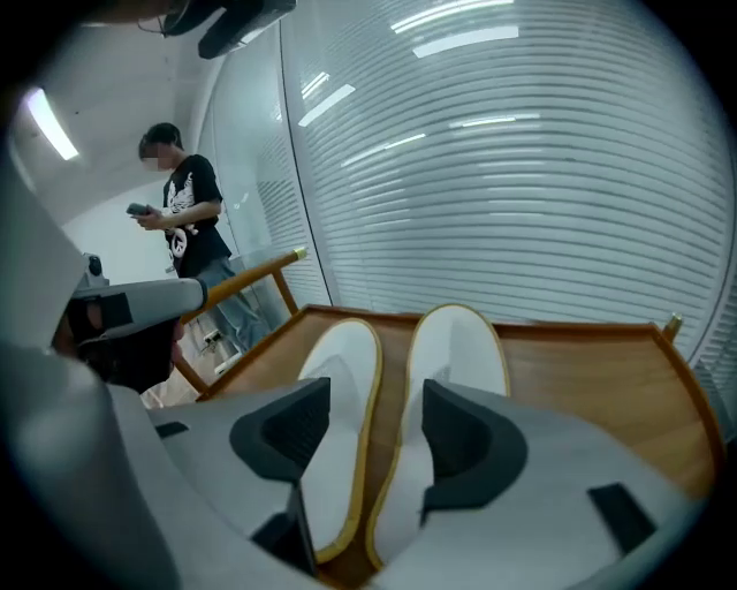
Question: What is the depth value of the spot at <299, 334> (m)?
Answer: 0.299

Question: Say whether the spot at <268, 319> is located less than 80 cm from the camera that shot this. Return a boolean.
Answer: false

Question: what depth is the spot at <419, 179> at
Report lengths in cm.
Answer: 31.3

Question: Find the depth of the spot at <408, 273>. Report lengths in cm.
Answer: 43.9

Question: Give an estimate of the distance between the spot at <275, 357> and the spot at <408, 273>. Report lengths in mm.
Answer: 348

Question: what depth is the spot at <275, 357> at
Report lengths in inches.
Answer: 10.2

